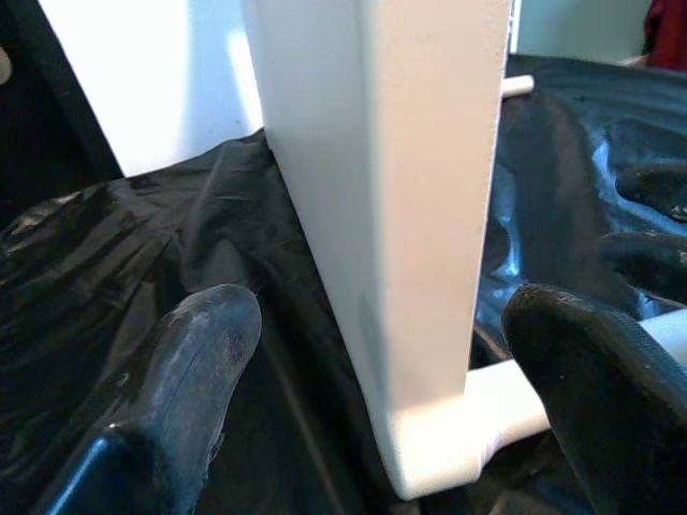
Question: Compute the depth of the point at x=184, y=407 in camera coordinates. (in centimeters) Digits only.
Answer: 6.6

Question: Compute the depth of the point at x=419, y=153 in camera coordinates. (in centimeters) Digits only.
Answer: 11.2

Question: Compute the depth of the point at x=644, y=380 in camera coordinates. (in centimeters) Digits only.
Answer: 6.1

